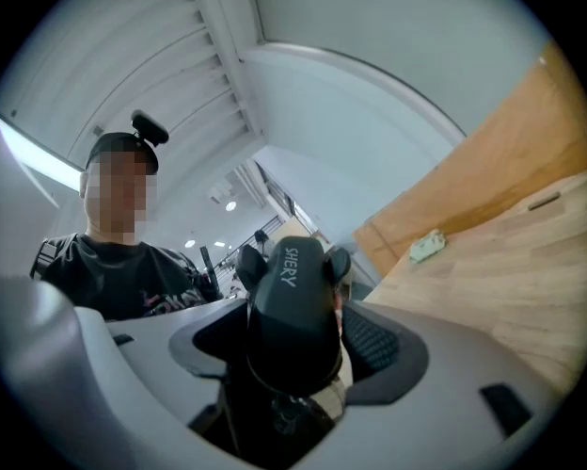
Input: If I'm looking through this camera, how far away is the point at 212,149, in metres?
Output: 1.538
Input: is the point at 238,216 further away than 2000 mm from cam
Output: yep
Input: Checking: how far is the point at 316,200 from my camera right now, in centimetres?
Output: 178.0
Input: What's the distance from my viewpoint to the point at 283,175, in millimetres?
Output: 2162
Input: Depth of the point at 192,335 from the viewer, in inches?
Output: 2.0
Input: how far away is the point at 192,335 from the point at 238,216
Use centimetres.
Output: 504.9
